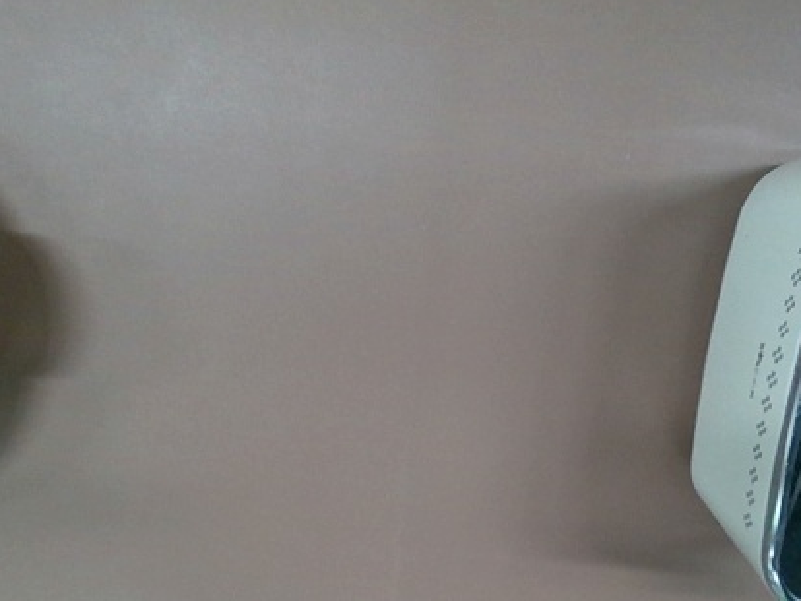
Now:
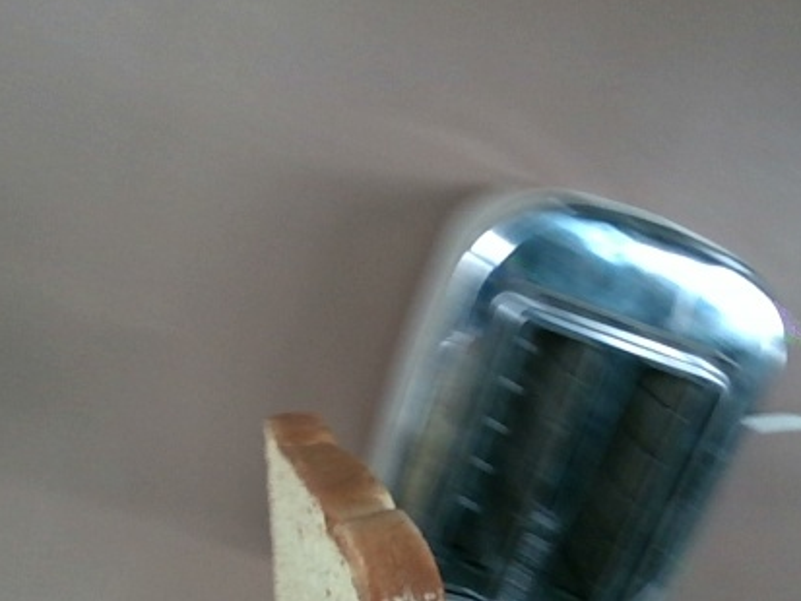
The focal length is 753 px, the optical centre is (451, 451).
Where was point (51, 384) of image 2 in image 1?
[391, 439]
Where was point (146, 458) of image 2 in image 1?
[480, 490]
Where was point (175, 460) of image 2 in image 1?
[506, 487]
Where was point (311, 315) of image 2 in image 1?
[613, 325]
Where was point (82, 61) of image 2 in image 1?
[389, 152]
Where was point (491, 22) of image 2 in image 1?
[743, 16]
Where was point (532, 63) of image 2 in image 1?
[788, 41]
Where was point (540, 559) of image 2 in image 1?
out of view
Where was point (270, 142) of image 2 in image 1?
[556, 178]
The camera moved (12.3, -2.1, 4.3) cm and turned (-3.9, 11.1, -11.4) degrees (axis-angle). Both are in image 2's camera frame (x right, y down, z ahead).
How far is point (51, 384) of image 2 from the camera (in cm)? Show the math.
In image 1: (391, 439)
Lens distortion: small
Corrected for the turn = (391, 439) rotated by (3.9, -11.1, 11.4) degrees = (249, 359)
Parallax in x = 249 - 51 = 198 px
Pixels from centre = 249 - 451 = -202 px
Depth = (focal length * move right - pixels from centre * move ahead) / parallax = (753 * 12.3 - (-202) * 4.3) / 198 = (9261.9 - (-868.6)) / 198 = 10130.5 / 198 = 51.2 cm
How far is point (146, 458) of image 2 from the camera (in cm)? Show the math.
In image 1: (480, 490)
Lens distortion: small
Corrected for the turn = (480, 490) rotated by (3.9, -11.1, 11.4) degrees = (331, 429)
Parallax in x = 331 - 146 = 185 px
Pixels from centre = 331 - 451 = -120 px
Depth = (focal length * move right - pixels from centre * move ahead) / parallax = (753 * 12.3 - (-120) * 4.3) / 185 = (9261.9 - (-516)) / 185 = 9777.9 / 185 = 52.9 cm
